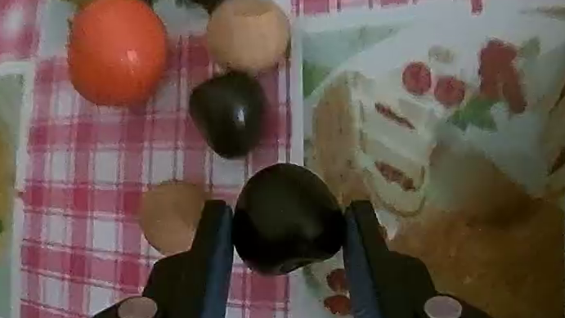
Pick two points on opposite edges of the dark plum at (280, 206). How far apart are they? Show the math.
Real size ≈ 2.6 cm
Endpoints: (267, 167), (301, 267)
Size in the image = √((301 - 267)² + (267 - 167)²) = 106 px
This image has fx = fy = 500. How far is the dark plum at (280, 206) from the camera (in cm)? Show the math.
Depth = focal length × real size / size in the image = 500 × 2.6 / 106 = 12.3 cm
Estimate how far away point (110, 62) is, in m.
0.153
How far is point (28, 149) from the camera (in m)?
0.196
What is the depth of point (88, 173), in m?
0.181
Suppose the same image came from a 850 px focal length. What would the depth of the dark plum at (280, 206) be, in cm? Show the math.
Depth = focal length × real size / size in the image = 850 × 2.6 / 106 = 20.8 cm
